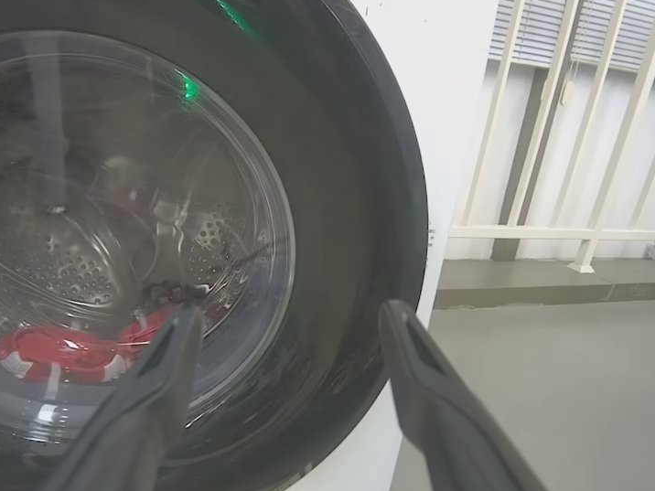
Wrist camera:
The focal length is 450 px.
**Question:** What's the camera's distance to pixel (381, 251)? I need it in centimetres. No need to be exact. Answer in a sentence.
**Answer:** Pixel (381, 251) is at a depth of 33 cm.

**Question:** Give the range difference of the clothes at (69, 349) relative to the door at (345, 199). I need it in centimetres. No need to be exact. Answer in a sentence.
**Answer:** Along the viewing axis, the clothes at (69, 349) lie beyond the door at (345, 199) by 8 cm.

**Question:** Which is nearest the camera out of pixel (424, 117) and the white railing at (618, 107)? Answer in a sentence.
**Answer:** Depth-wise, of pixel (424, 117) and the white railing at (618, 107), the nearer is pixel (424, 117).

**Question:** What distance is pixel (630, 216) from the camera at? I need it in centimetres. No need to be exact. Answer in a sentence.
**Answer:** Pixel (630, 216) appears at a camera distance of 174 cm.

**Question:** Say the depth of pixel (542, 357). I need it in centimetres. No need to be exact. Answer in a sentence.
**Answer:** Pixel (542, 357) has a depth from the camera of 119 cm.

